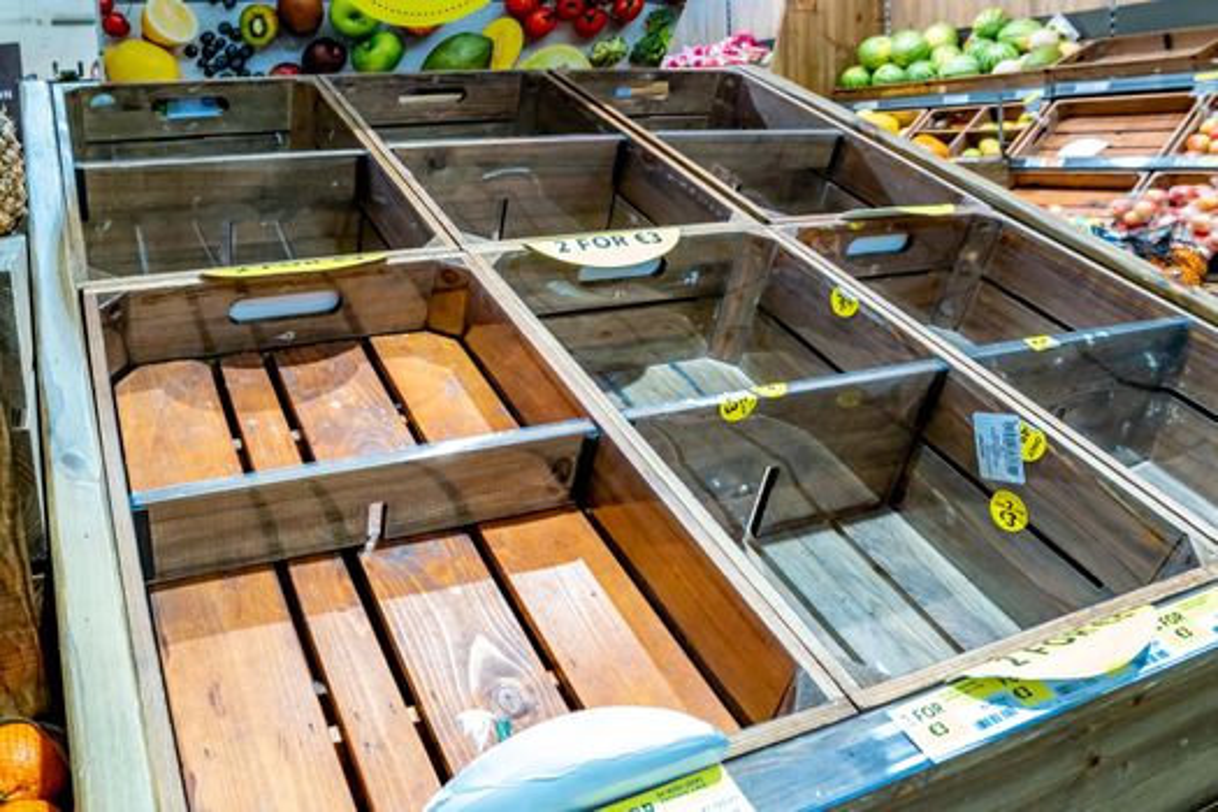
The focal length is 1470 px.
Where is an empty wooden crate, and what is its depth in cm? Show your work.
Position in the image: (762, 145)
Endpoints: (562, 75), (952, 200)
Span in the image = sqrt((952 - 562)**2 + (200 - 75)**2) = 410 px
Physical span ~ 57.3 cm
Depth = focal length * physical span / span in the image = 1470 * 57.3 / 410 = 205.4 cm
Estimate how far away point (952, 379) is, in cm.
143.6
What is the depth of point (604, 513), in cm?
129.4
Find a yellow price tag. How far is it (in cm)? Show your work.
Position in the image: (298, 267)
Endpoints: (203, 274), (386, 256)
Span in the image = sqrt((386 - 203)**2 + (274 - 256)**2) = 184 px
Physical span ~ 18.1 cm
Depth = focal length * physical span / span in the image = 1470 * 18.1 / 184 = 144.6 cm
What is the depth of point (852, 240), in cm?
175.3
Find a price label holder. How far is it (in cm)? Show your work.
Position in the image: (611, 251)
Endpoints: (525, 247), (676, 244)
Span in the image = sqrt((676 - 525)**2 + (247 - 244)**2) = 151 px
Physical span ~ 15.7 cm
Depth = focal length * physical span / span in the image = 1470 * 15.7 / 151 = 152.8 cm
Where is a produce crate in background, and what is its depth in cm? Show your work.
Position in the image: (1107, 126)
Endpoints: (1015, 145), (1191, 112)
Span in the image = sqrt((1191 - 1015)**2 + (145 - 112)**2) = 179 px
Physical span ~ 35.7 cm
Depth = focal length * physical span / span in the image = 1470 * 35.7 / 179 = 293.2 cm
